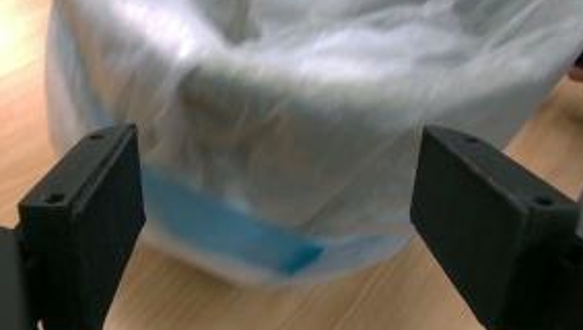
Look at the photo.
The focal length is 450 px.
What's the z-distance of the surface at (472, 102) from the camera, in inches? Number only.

6.0

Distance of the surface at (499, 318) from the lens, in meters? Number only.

0.084

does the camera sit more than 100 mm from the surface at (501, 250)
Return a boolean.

false

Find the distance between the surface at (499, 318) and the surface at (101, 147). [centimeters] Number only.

8.4

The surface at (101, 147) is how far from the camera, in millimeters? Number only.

92

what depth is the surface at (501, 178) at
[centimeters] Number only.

8.7

